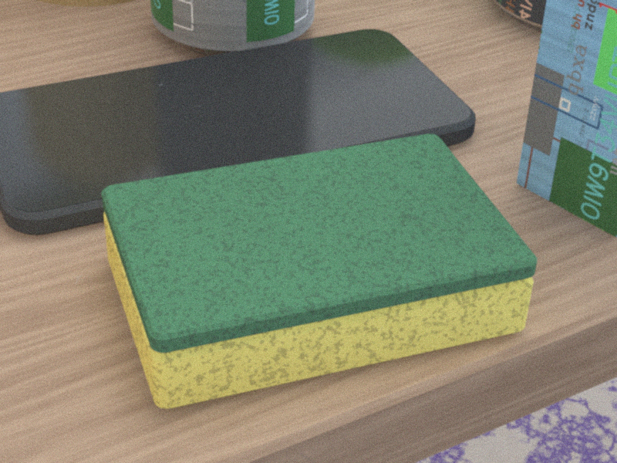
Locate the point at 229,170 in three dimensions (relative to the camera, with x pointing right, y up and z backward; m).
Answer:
(-0.022, 0.017, -0.319)

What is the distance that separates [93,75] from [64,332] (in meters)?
0.141

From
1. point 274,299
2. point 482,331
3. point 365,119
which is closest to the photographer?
point 274,299

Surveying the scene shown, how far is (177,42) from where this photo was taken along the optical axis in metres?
0.428

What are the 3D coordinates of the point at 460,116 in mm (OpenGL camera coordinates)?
(51, 38, -380)

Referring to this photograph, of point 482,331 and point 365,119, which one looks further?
point 365,119

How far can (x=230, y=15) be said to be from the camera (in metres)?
0.409

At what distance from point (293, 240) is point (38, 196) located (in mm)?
88

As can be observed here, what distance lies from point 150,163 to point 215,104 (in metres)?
0.041

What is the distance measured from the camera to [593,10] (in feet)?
1.030

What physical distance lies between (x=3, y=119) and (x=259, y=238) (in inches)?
4.81

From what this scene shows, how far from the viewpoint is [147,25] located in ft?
1.463

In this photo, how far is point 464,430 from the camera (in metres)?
0.308

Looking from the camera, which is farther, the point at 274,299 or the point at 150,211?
the point at 150,211

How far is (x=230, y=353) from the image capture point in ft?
0.894

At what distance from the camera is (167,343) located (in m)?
0.264

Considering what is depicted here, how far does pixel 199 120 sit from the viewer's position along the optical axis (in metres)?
0.373
